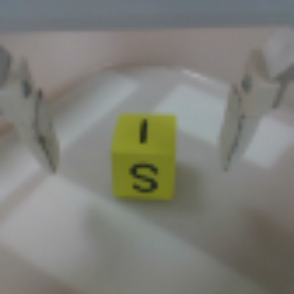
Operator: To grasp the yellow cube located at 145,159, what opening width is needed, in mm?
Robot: 28mm
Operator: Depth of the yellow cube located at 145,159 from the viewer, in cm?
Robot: 17.5cm
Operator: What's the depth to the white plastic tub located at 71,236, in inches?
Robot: 7.3in
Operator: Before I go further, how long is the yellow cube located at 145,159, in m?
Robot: 0.044m
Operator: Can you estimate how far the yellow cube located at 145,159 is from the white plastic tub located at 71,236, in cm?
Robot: 5.4cm
